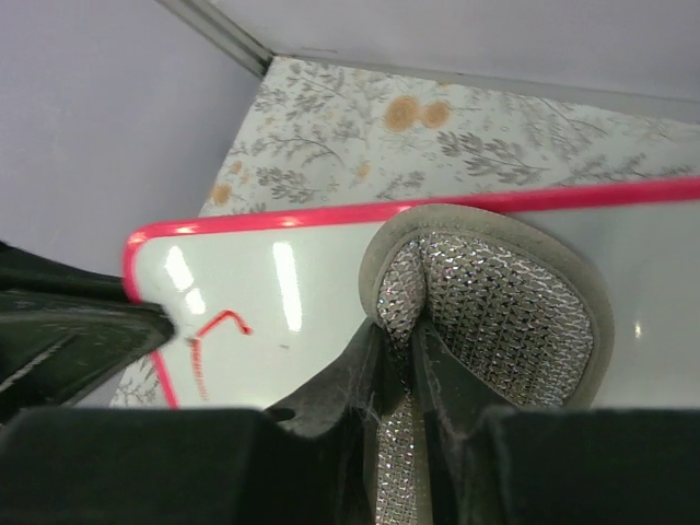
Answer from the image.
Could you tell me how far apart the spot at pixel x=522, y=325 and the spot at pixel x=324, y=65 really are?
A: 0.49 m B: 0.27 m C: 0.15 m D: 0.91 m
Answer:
A: 0.49 m
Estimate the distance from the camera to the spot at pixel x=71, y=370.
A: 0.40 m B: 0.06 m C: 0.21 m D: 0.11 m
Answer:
C: 0.21 m
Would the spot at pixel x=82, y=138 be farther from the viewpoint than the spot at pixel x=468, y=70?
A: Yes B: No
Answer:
A: Yes
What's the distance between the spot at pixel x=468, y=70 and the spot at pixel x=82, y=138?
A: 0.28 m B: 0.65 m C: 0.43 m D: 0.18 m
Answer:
C: 0.43 m
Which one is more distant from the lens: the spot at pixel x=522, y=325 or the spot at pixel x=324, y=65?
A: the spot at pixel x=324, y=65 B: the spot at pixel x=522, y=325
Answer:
A: the spot at pixel x=324, y=65
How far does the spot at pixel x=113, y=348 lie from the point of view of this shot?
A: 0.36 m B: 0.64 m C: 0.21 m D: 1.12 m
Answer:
C: 0.21 m
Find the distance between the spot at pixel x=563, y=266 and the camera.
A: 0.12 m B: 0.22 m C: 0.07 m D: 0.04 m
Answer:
A: 0.12 m
